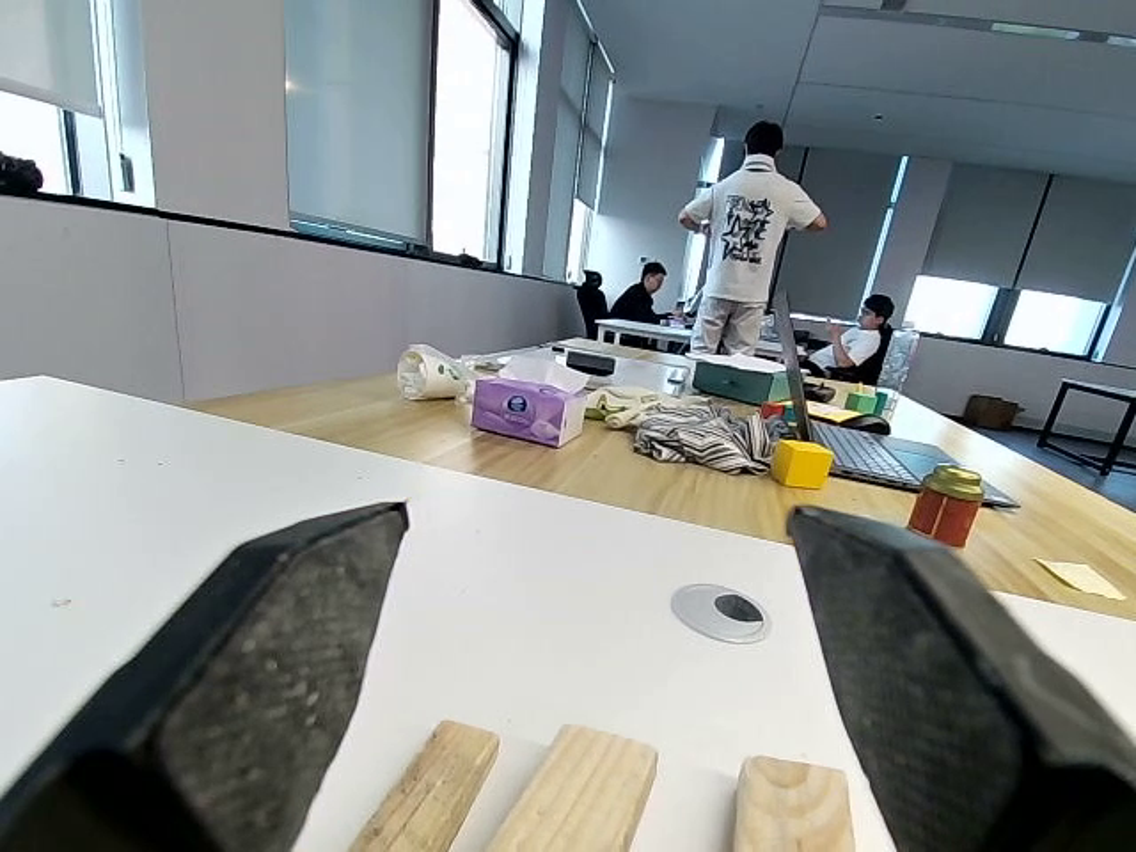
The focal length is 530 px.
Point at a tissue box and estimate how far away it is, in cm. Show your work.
Position in the image: (535, 412)
Opposite edges: (474, 400), (582, 422)
Apparent span = sqrt((582 - 474)^2 + (422 - 400)^2) = 110 px
Physical span ≈ 13.3 cm
Distance from the camera = focal length * physical span / apparent span = 530 * 13.3 / 110 = 64.1 cm
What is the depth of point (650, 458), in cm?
62.4
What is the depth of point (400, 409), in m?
0.680
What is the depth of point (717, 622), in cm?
29.7
